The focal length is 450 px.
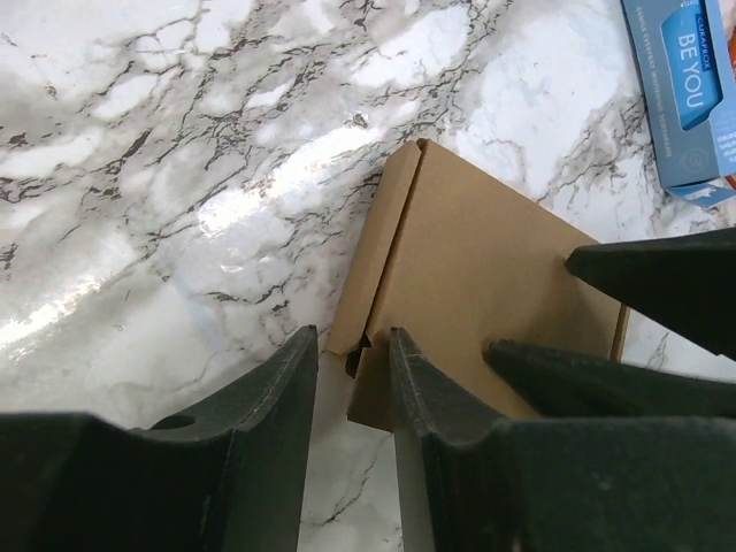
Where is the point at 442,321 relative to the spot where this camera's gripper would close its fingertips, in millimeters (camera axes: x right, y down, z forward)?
(32, -4, 13)

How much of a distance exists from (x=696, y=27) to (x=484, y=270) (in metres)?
0.213

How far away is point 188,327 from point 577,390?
5.04 inches

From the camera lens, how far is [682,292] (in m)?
0.162

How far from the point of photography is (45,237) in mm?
139

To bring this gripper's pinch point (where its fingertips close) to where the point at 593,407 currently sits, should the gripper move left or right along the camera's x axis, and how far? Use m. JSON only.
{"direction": "right", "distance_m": 0.072}

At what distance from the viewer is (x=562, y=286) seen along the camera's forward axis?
0.628ft

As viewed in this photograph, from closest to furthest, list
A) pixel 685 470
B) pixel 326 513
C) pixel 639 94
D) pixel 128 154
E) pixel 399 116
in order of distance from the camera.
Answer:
pixel 685 470
pixel 128 154
pixel 326 513
pixel 399 116
pixel 639 94

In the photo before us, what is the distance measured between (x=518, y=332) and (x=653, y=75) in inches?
7.70

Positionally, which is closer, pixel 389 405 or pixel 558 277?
pixel 389 405

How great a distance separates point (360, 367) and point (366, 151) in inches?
3.61

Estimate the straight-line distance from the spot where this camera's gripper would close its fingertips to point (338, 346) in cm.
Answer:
1.4

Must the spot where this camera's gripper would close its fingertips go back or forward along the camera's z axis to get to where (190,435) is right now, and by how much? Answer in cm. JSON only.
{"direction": "back", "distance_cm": 8.5}

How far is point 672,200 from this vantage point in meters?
0.280

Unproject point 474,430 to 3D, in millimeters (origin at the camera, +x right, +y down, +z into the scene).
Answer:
(16, 23, 70)

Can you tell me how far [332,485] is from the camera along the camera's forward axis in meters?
0.176

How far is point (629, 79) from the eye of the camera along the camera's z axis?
267 mm

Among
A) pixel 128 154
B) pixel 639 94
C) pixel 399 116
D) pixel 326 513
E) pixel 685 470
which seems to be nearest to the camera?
pixel 685 470

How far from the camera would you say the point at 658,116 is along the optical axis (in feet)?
0.871

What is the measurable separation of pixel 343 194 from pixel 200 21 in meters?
0.081

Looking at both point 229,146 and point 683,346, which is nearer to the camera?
point 229,146

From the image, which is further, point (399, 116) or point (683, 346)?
point (683, 346)

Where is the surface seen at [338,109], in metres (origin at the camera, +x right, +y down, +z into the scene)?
(-0.013, -0.070, 0.184)

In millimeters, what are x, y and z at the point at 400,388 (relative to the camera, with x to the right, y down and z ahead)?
(6, 23, 97)

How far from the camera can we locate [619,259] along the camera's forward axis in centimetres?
17.2

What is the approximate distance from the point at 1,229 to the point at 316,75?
4.78 inches

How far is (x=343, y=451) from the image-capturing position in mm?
178
